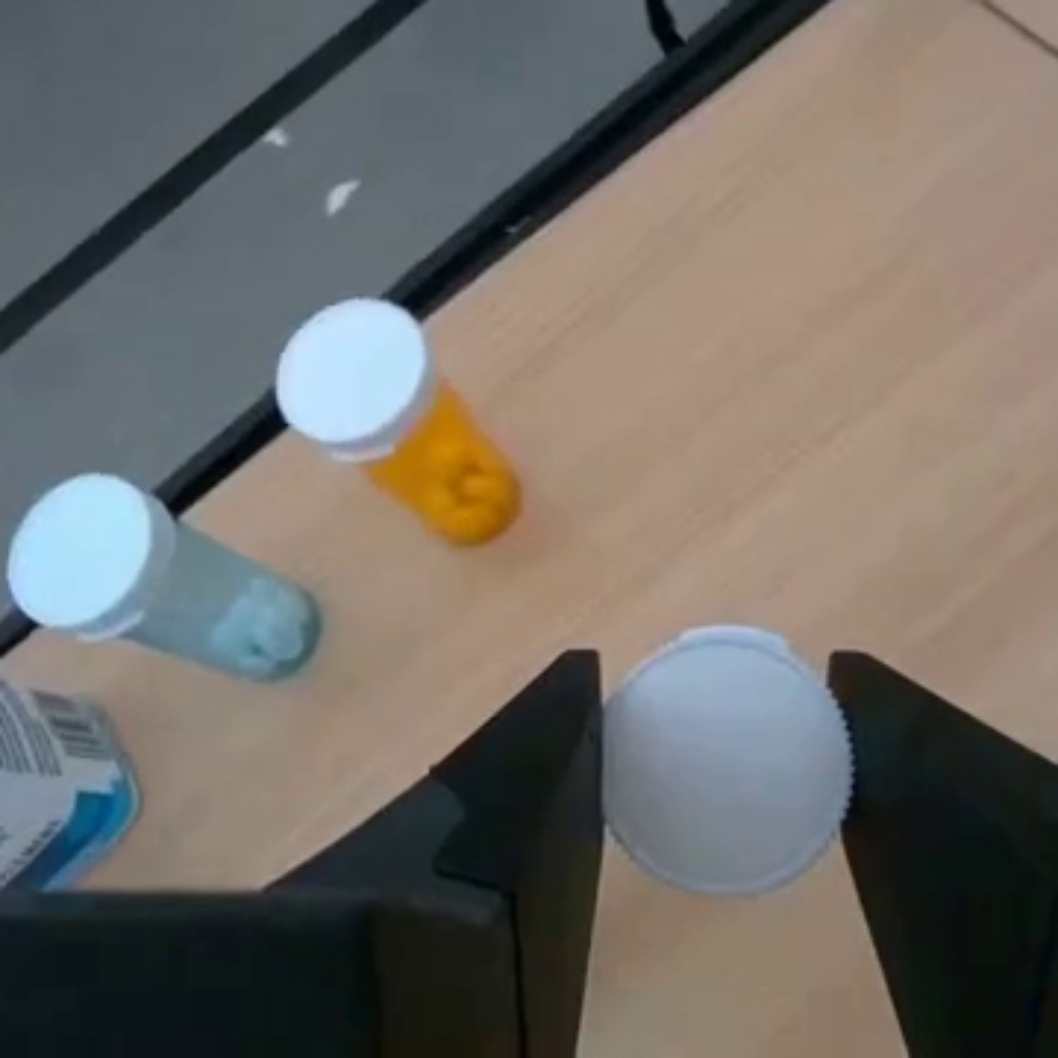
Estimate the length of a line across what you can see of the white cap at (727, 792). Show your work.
Physical size ≈ 2.5 cm
Opposite edges: (727, 627), (727, 891)
Apparent size = 891 - 627 = 264 px
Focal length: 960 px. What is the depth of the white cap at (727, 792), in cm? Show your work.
Distance from the camera = focal length * physical size / apparent size = 960 * 2.5 / 264 = 9.1 cm
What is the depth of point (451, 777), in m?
0.075
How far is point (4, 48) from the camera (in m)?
1.597
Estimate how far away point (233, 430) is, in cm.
25.2
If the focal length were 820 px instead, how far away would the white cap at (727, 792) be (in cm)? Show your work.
Distance from the camera = focal length * physical size / apparent size = 820 * 2.5 / 264 = 7.8 cm
